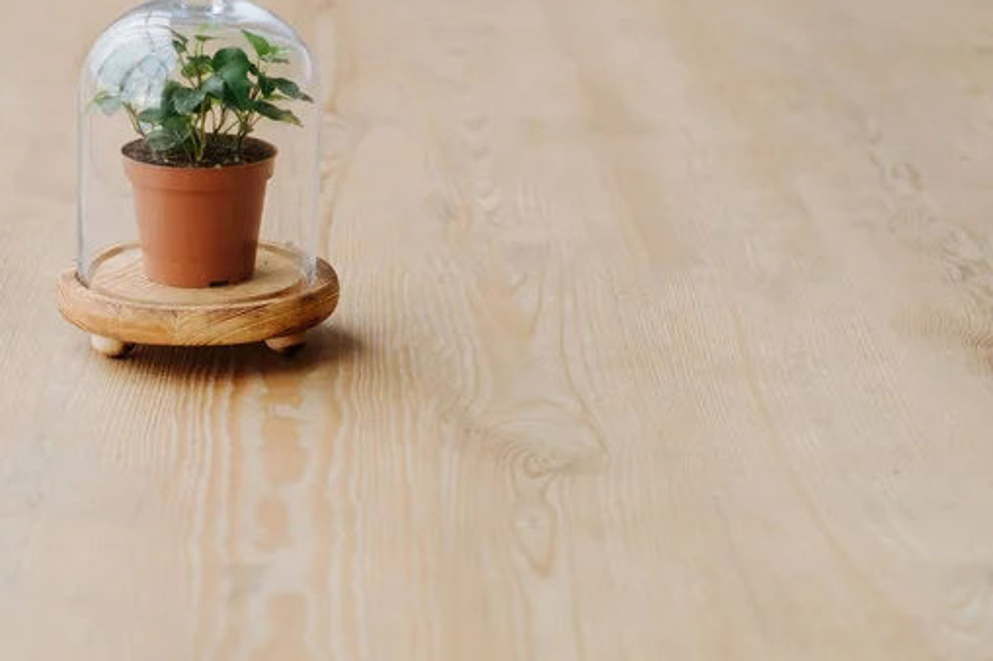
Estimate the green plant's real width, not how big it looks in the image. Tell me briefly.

0.3ft wide.

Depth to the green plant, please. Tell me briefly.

It's about 4.2ft away.

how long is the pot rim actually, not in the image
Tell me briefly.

It measures roughly 0.2ft.

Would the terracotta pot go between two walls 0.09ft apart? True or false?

False

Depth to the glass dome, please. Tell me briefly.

Maybe 4.3ft.

